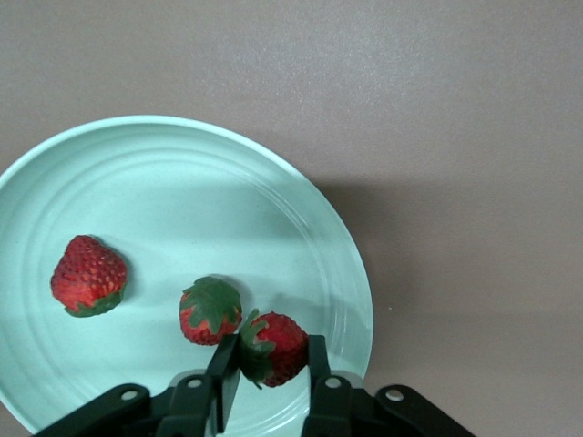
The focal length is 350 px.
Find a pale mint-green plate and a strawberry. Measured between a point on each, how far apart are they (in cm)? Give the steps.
Pale mint-green plate: at (187, 196), depth ≈ 17.6 cm
Strawberry: at (87, 281), depth ≈ 16.1 cm
Gap across the image ≈ 5.8 cm
Depth gap = 17.6 - 16.1 = 1.5 cm
Distance = √(gap across the image² + depth gap²) = √(5.8² + 1.5²) = 6.0 cm
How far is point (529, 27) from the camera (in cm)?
15.6
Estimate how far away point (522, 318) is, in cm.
18.8
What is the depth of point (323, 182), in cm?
17.6
